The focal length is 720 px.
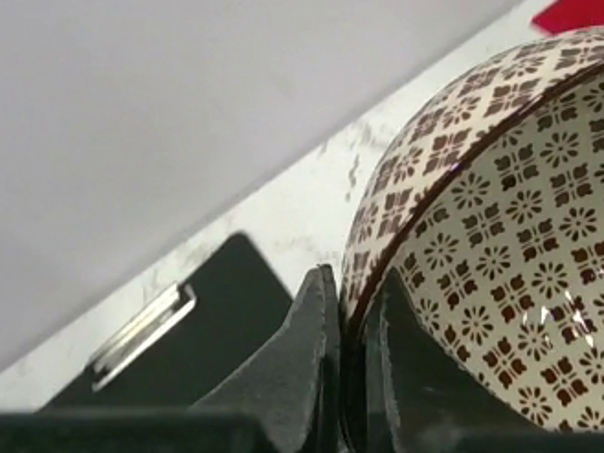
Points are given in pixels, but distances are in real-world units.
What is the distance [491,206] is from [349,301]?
0.065m

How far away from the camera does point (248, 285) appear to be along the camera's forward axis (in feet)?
1.723

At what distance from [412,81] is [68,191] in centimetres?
27.6

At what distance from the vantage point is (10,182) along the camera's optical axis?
1.765 feet

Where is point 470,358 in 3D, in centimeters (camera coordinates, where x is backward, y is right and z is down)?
(-17.3, 4.1, 3.2)

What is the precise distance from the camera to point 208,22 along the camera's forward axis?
50.1 centimetres

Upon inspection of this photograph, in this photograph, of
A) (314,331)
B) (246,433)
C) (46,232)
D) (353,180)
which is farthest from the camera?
(46,232)

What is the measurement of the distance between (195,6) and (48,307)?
28.3 cm

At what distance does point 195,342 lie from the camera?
52.1 centimetres

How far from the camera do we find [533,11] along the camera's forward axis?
533mm

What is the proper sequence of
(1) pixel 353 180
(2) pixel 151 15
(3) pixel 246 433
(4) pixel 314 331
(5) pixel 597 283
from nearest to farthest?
1. (3) pixel 246 433
2. (4) pixel 314 331
3. (5) pixel 597 283
4. (2) pixel 151 15
5. (1) pixel 353 180

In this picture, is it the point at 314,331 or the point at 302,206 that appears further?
the point at 302,206

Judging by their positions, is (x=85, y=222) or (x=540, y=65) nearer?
(x=540, y=65)

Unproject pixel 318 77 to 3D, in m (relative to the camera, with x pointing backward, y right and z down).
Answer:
(-0.549, 0.013, -0.114)

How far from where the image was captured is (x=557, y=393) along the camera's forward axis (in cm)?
17.4

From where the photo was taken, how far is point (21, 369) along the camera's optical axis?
0.621m

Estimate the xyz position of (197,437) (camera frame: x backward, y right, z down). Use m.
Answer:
(-0.036, -0.005, 0.010)

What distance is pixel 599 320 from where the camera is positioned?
17.6 cm

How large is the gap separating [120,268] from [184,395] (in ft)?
0.510

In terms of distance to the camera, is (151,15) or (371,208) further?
(151,15)

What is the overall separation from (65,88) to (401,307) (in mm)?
440

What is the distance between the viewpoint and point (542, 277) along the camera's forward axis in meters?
0.177

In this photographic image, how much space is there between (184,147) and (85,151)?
71 mm
